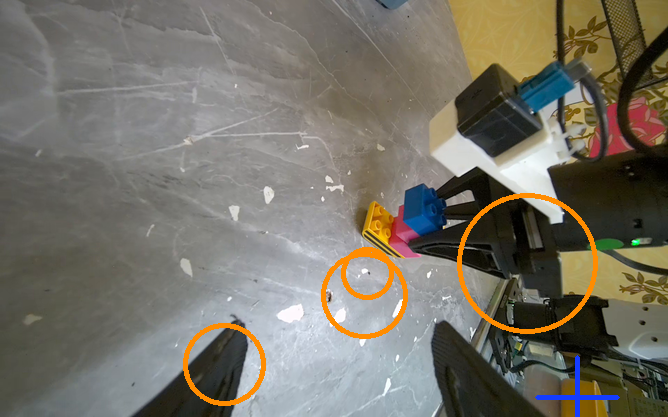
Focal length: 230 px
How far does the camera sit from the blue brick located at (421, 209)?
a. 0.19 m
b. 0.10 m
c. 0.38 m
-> a
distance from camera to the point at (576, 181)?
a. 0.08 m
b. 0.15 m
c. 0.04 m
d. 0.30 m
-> b
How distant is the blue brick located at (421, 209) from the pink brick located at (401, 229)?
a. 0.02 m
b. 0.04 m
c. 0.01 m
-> b
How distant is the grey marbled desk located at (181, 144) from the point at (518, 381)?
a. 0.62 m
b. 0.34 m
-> a
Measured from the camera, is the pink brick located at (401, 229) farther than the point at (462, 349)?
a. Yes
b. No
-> a
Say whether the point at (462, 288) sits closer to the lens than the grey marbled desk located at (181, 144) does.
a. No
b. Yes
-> a
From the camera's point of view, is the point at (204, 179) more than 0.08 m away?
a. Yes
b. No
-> a
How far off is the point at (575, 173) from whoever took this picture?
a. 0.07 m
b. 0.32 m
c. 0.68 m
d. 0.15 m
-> d
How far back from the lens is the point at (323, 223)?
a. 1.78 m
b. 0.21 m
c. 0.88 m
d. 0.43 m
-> b
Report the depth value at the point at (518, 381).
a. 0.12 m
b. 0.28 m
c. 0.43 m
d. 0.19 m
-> c
